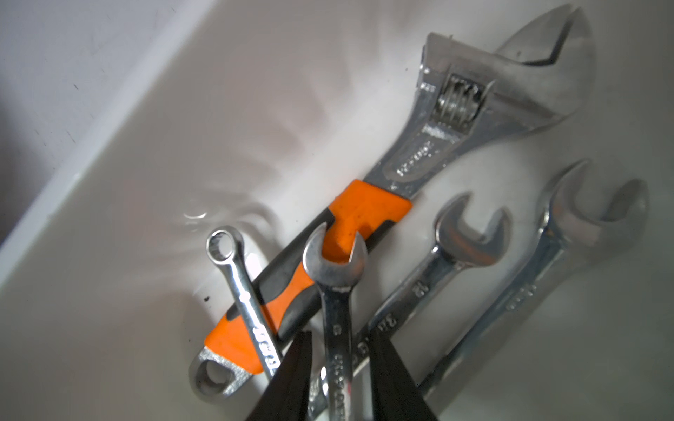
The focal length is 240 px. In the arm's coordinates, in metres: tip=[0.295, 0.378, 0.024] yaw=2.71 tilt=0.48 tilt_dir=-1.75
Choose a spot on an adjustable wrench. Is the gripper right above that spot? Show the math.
Adjustable wrench: at (488, 97)
Spot straight below the gripper: (338, 343)
Offset right in the image ≈ 0.053 m
Offset up in the image ≈ 0.087 m
Image right, in the arm's axes = (cos(yaw), sin(yaw)) = (cos(2.71), sin(2.71)) = (-0.908, 0.418)
Image up, in the arm's axes = (-sin(yaw), cos(yaw)) = (-0.418, -0.908)
Move = offset right · image right + offset up · image up = 0.053 · (-0.908, 0.418) + 0.087 · (-0.418, -0.908) = (-0.084, -0.057) m
Goal = tip + move = (0.295, 0.378) + (-0.084, -0.057) = (0.211, 0.321) m
Distance to move = √((-0.084)² + (-0.057)²) = 0.102 m
Lined up (within 0.02 m)? 0.102 ≥ 0.02, so no
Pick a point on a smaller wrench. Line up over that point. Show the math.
Smaller wrench: at (335, 278)
Spot straight below the gripper: (338, 343)
Offset right in the image ≈ 0.001 m
Offset up in the image ≈ 0.028 m
Image right, in the arm's axes = (cos(yaw), sin(yaw)) = (cos(2.71), sin(2.71)) = (-0.908, 0.418)
Image up, in the arm's axes = (-sin(yaw), cos(yaw)) = (-0.418, -0.908)
Move = offset right · image right + offset up · image up = 0.001 · (-0.908, 0.418) + 0.028 · (-0.418, -0.908) = (-0.013, -0.025) m
Goal = tip + move = (0.295, 0.378) + (-0.013, -0.025) = (0.282, 0.353) m
Distance to move = √((-0.013)² + (-0.025)²) = 0.028 m
Lined up to begin with (within 0.02 m)? 0.028 ≥ 0.02, so no
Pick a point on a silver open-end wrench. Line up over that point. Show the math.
Silver open-end wrench: at (576, 240)
Spot straight below the gripper: (338, 343)
Offset right in the image ≈ 0.090 m
Offset up in the image ≈ 0.041 m
Image right, in the arm's axes = (cos(yaw), sin(yaw)) = (cos(2.71), sin(2.71)) = (-0.908, 0.418)
Image up, in the arm's axes = (-sin(yaw), cos(yaw)) = (-0.418, -0.908)
Move = offset right · image right + offset up · image up = 0.090 · (-0.908, 0.418) + 0.041 · (-0.418, -0.908) = (-0.099, 0.000) m
Goal = tip + move = (0.295, 0.378) + (-0.099, 0.000) = (0.196, 0.378) m
Distance to move = √((-0.099)² + 0.000²) = 0.099 m
Lined up to begin with (within 0.02 m)? 0.099 ≥ 0.02, so no
